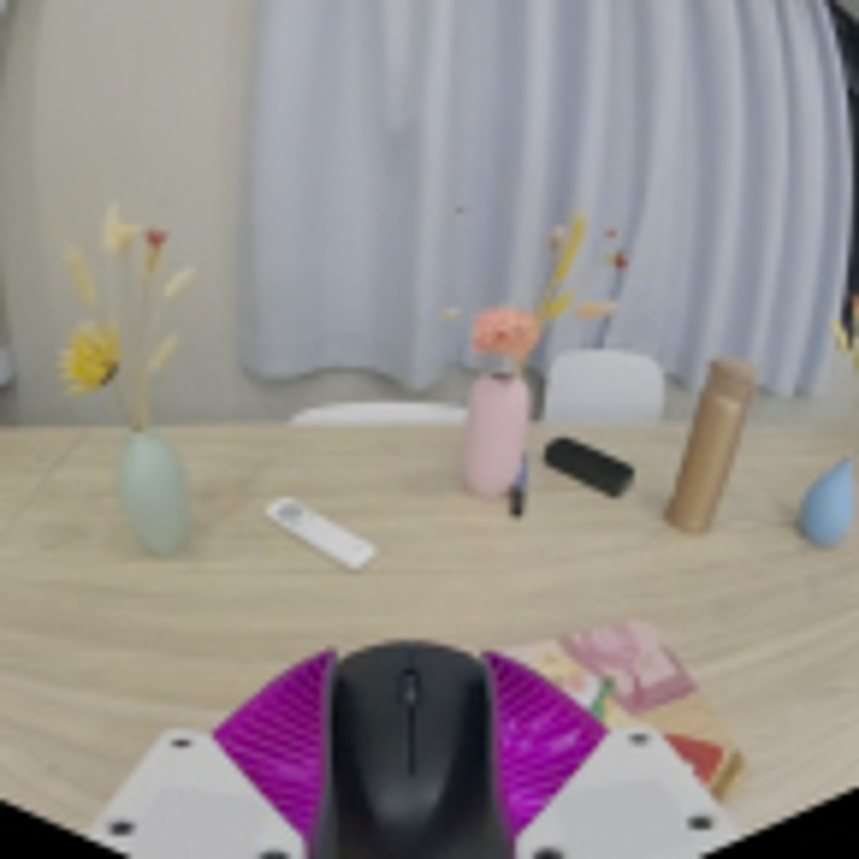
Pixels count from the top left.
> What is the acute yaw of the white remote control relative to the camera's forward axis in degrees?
55
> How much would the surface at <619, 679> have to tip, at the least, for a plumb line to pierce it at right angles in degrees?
0
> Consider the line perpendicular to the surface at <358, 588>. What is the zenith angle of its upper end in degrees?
0
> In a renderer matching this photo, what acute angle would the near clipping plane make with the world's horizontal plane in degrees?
65
